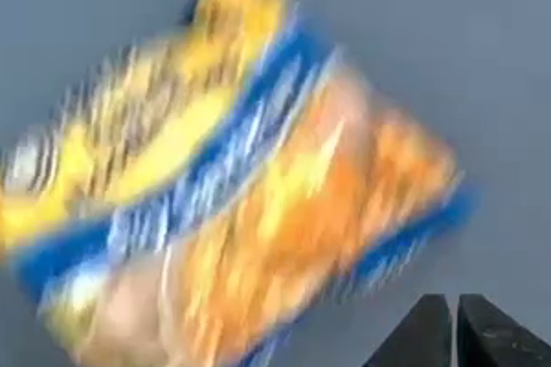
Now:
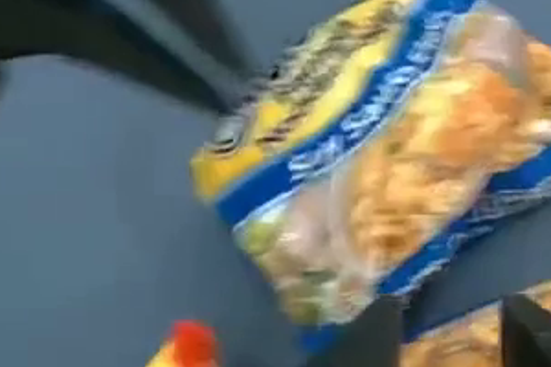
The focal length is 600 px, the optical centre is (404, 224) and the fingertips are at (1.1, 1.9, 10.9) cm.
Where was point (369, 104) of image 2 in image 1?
[208, 165]
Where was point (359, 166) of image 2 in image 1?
[196, 241]
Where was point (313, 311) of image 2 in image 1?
out of view
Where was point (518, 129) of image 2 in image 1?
[362, 217]
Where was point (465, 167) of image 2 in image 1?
[311, 258]
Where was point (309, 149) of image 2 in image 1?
[134, 211]
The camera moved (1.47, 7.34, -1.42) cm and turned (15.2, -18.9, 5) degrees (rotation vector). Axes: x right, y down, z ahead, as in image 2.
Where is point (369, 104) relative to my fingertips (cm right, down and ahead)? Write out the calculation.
Match in image 1: (208, 165)
Lens distortion: small
Without the rotation = (208, 165) rotated by (-15.2, 18.9, -5) degrees = (415, 334)
Parallax in y = 334 − 104 = 230 px
Pixels from centre = 334 − 224 = 110 px
Depth = (focal length × move down − pixels from centre × move ahead) ÷ parallax = (600 × 7.34 − 110 × (-1.42)) ÷ 230 = (4404 − (-156.2)) ÷ 230 = 4560.2 ÷ 230 = 19.8 cm
Right of the camera = (x − centre x) × depth ÷ focal length = (369 − 404) × 19.8 ÷ 600 = -1.2 cm
Down from the camera = (y − centre y) × depth ÷ focal length = (104 − 224) × 19.8 ÷ 600 = -4.0 cm
Offset = (right, down, depth) − fingertips = (-1.2, -4.0, 19.8) − (1.1, 1.9, 10.9) = (-2.3, -5.9, 8.9) cm
Between the fingers? no
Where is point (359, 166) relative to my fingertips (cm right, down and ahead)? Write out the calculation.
Match in image 1: (196, 241)
Lens distortion: small
Without the rotation = (196, 241) rotated by (-15.2, 18.9, -5) degrees = (407, 411)
Parallax in y = 411 − 166 = 245 px
Pixels from centre = 411 − 224 = 187 px
Depth = (focal length × move down − pixels from centre × move ahead) ÷ parallax = (600 × 7.34 − 187 × (-1.42)) ÷ 245 = (4404 − (-265.54)) ÷ 245 = 4669.54 ÷ 245 = 19.1 cm
Right of the camera = (x − centre x) × depth ÷ focal length = (359 − 404) × 19.1 ÷ 600 = -1.4 cm
Down from the camera = (y − centre y) × depth ÷ focal length = (166 − 224) × 19.1 ÷ 600 = -1.8 cm
Offset = (right, down, depth) − fingertips = (-1.4, -1.8, 19.1) − (1.1, 1.9, 10.9) = (-2.5, -3.7, 8.2) cm
Between the fingers? no
